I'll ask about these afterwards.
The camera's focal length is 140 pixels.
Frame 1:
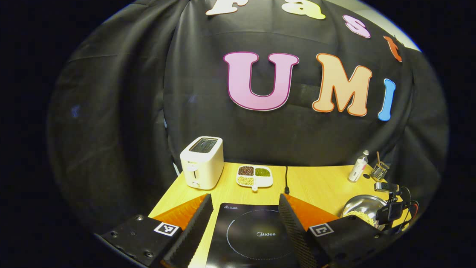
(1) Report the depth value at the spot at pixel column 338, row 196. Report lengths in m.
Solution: 0.374
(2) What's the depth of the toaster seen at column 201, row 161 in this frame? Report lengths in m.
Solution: 0.428
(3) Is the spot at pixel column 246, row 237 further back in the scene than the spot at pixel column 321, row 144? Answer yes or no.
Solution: No.
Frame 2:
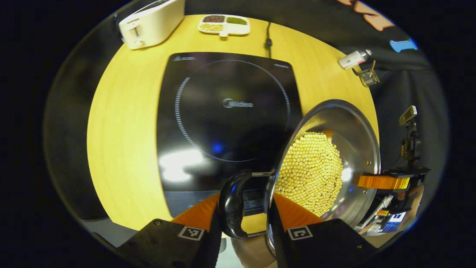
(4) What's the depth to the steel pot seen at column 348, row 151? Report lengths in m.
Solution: 0.197
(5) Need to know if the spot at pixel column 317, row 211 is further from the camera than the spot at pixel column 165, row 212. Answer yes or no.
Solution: No.
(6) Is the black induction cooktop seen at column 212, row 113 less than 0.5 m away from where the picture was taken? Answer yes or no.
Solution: Yes.
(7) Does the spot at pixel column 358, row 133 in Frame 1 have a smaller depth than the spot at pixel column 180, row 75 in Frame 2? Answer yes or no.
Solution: No.
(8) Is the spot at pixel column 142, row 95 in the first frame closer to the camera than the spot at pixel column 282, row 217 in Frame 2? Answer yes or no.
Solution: No.
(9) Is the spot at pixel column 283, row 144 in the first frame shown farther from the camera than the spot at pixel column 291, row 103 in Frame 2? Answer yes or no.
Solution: Yes.
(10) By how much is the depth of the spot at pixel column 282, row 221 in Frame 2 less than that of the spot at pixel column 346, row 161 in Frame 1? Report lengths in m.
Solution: 0.502
